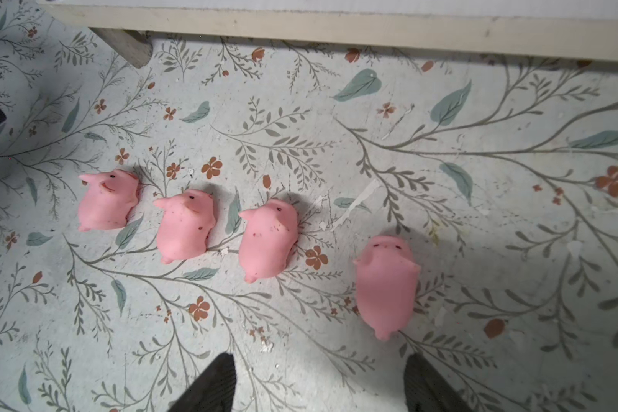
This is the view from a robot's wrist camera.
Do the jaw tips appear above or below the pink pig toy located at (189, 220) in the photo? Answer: Below
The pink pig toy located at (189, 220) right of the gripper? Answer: No
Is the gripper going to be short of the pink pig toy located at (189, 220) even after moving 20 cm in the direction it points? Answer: No
